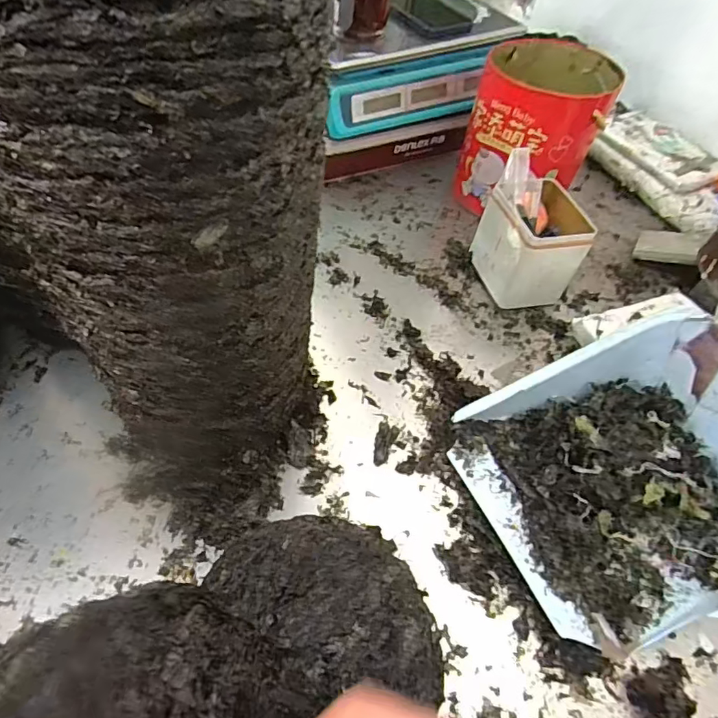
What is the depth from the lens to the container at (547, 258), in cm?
63.0
